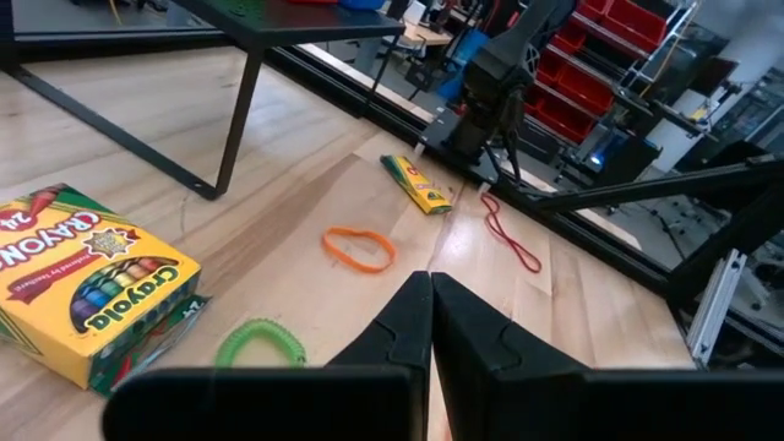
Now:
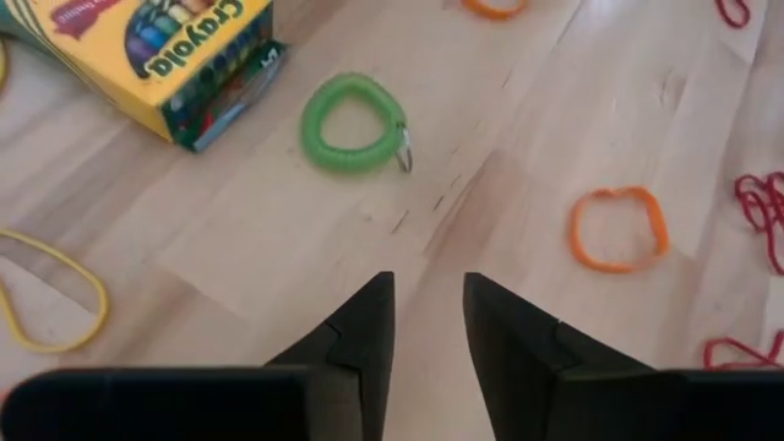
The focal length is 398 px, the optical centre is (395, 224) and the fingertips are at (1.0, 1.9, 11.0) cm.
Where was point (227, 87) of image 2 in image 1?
[149, 334]
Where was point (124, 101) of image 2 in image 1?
[52, 353]
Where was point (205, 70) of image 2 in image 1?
[138, 322]
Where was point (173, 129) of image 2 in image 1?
[92, 375]
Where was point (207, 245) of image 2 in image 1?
out of view
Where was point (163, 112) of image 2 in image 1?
[93, 360]
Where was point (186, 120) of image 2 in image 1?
[106, 367]
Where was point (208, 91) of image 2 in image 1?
[135, 339]
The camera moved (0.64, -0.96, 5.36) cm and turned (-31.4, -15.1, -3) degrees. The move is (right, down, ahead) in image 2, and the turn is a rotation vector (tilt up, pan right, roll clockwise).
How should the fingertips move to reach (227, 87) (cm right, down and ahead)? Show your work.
In image 1: (149, 334)
Lens distortion: small
With the camera's turn undone = (149, 334) rotated by (31.4, 15.1, 3) degrees = (277, 100)
Parallax in x = 277 - 227 = 50 px
Pixels from centre = 277 - 395 = -118 px
Depth = (focal length * move right - pixels from centre * move ahead) / parallax = (398 * 0.64 - (-118) * 5.36) / 50 = (254.72 - (-632.48)) / 50 = 887.2 / 50 = 17.7 cm
Right of the camera = (x - centre x) * depth / focal length = (227 - 395) * 17.7 / 398 = -7.5 cm
Down from the camera = (y - centre y) * depth / focal length = (87 - 224) * 17.7 / 398 = -6.1 cm
Offset = (right, down, depth) - fingertips = (-7.5, -6.1, 17.7) - (1.0, 1.9, 11.0) = (-8.5, -8.0, 6.7) cm
If I closed now, would that point be between the fingertips? no
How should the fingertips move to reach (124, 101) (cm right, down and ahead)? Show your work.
In image 1: (52, 353)
Lens distortion: small
With the camera's turn undone = (52, 353) rotated by (31.4, 15.1, 3) degrees = (207, 112)
Parallax in x = 207 - 124 = 83 px
Pixels from centre = 207 - 395 = -188 px
Depth = (focal length * move right - pixels from centre * move ahead) / parallax = (398 * 0.64 - (-188) * 5.36) / 83 = (254.72 - (-1007.68)) / 83 = 1262.4 / 83 = 15.2 cm
Right of the camera ~ -10.5 cm
Down from the camera ~ -4.8 cm
Offset = (right, down, depth) - fingertips = (-10.5, -4.8, 15.2) - (1.0, 1.9, 11.0) = (-11.5, -6.7, 4.2) cm
If I closed now, would that point be between the fingertips? no
